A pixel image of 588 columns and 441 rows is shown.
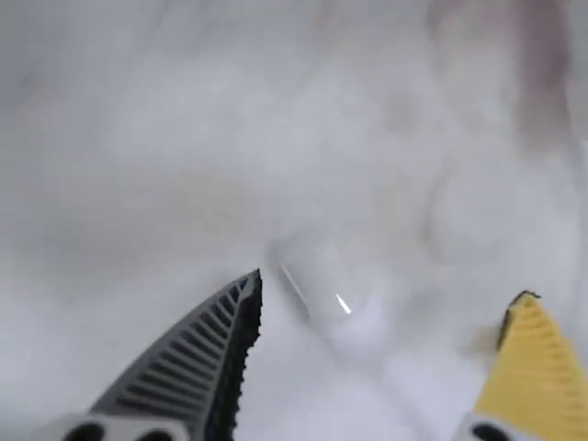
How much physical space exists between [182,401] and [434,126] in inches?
4.14

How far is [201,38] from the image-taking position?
11.6cm

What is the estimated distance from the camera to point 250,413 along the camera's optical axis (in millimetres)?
172

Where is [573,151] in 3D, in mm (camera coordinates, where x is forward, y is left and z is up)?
(137, -91, 23)

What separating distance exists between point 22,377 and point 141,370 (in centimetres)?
10.2

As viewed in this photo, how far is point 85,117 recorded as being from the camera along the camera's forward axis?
124mm

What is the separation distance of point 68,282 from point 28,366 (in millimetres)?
42

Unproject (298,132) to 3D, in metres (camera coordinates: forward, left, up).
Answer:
(0.126, -0.001, 0.027)

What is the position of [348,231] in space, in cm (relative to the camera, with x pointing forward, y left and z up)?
(14.0, -1.8, -0.3)

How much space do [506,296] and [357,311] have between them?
0.056 m

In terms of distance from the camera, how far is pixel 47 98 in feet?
0.397

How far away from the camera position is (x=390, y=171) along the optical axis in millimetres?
134

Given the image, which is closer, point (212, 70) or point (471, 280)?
point (212, 70)

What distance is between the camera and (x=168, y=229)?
0.448 feet

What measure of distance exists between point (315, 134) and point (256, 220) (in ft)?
0.111

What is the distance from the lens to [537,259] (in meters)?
0.150

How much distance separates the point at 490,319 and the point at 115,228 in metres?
0.139

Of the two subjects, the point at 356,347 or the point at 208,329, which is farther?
the point at 356,347

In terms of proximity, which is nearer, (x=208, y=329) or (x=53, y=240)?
(x=208, y=329)

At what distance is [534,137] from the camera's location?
5.30 inches

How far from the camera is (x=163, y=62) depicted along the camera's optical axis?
0.118m
